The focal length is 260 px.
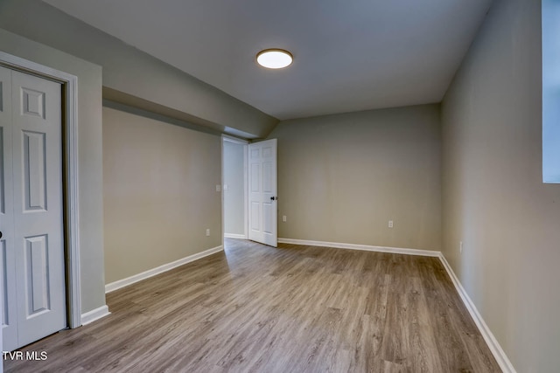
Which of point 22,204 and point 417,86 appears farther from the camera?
point 417,86

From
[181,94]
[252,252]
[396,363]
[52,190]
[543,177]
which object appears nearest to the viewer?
[543,177]

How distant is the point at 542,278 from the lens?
1.24 metres

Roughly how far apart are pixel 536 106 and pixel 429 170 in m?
3.14

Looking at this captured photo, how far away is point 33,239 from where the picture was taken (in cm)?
196

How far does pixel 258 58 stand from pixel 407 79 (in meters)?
1.85

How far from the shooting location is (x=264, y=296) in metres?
2.76

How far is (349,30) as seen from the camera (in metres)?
2.17

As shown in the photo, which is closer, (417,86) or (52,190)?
(52,190)

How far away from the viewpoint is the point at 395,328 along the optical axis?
2.13m

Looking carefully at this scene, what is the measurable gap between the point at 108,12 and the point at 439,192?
4604mm

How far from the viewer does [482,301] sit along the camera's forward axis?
2.07 meters

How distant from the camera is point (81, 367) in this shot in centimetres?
169

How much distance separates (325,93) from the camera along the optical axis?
371 centimetres

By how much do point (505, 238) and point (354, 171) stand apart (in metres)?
3.11

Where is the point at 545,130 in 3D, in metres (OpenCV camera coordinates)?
(1.26, -0.26, 1.25)

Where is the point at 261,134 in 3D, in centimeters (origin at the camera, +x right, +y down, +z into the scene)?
(-36, -100, 511)

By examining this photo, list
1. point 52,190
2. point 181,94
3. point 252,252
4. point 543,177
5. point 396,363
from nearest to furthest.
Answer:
1. point 543,177
2. point 396,363
3. point 52,190
4. point 181,94
5. point 252,252

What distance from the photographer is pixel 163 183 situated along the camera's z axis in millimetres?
3547

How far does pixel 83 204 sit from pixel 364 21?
2.70 meters

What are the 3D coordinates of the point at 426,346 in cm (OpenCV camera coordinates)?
(105, 115, 189)

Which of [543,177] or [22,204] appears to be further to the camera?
[22,204]

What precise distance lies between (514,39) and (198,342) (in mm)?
2848
